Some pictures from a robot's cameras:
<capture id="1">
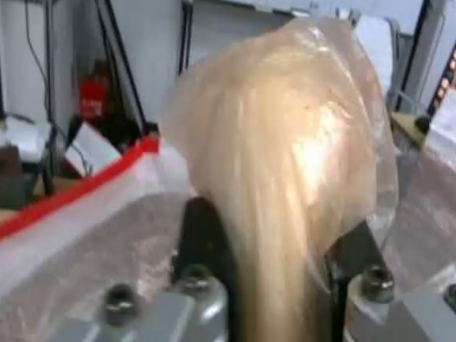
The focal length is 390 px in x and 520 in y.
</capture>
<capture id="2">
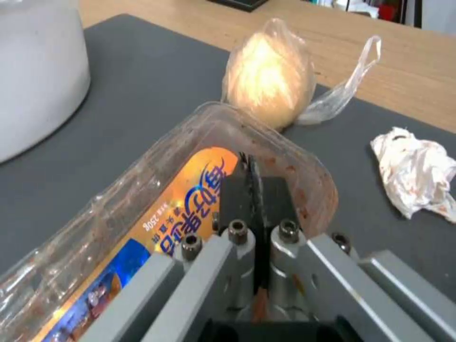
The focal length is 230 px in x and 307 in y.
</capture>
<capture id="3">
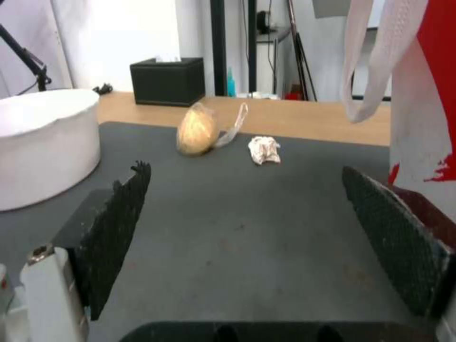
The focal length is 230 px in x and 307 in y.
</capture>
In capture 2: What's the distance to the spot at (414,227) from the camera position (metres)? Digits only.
0.16
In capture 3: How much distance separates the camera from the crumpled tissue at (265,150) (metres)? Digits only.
0.41
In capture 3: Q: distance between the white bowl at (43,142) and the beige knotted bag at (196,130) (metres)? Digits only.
0.23
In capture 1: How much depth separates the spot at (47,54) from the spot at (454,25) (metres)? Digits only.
1.19
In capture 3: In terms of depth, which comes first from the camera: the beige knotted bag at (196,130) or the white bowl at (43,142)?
white bowl
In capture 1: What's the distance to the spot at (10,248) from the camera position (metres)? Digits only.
0.17
